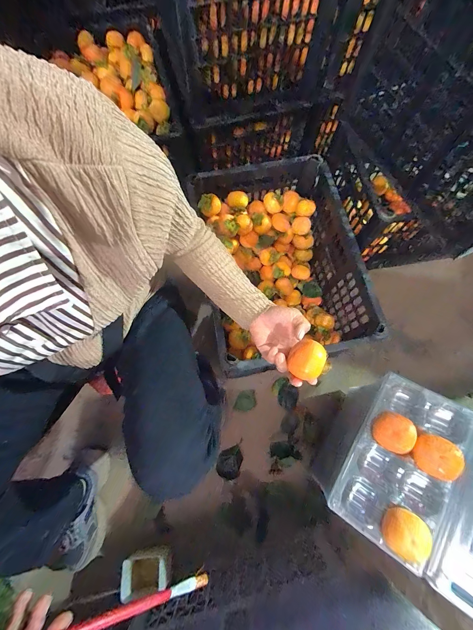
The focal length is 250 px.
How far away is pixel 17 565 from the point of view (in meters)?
0.453

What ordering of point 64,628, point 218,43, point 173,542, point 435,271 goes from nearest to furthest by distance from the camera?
point 64,628 → point 218,43 → point 173,542 → point 435,271

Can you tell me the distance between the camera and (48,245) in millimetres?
198

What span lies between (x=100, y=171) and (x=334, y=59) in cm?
79.6

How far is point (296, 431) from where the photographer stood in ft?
2.336

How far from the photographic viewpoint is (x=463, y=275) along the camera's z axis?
0.863 m

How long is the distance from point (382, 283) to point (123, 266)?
0.855 metres

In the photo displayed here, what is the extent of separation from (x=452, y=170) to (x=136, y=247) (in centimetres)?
66.3

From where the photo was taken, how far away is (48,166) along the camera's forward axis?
0.166 metres

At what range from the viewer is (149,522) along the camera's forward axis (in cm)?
67.0

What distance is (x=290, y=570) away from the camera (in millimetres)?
531

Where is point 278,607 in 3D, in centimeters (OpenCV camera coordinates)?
(7.8, 54.0, 47.0)

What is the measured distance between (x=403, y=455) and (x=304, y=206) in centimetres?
60.2

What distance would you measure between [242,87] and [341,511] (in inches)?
36.82

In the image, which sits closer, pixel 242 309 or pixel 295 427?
pixel 242 309

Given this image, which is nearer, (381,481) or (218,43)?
(381,481)

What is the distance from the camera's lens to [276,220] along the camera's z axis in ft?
2.353

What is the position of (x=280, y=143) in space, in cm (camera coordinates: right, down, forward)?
(14.3, -55.0, 81.7)

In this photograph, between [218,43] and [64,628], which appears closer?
[64,628]

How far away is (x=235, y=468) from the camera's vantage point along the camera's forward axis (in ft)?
2.220

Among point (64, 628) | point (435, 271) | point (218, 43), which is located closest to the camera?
point (64, 628)

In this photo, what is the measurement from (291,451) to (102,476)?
0.496 metres

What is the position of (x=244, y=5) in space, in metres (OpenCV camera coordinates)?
(0.015, -0.603, 0.496)
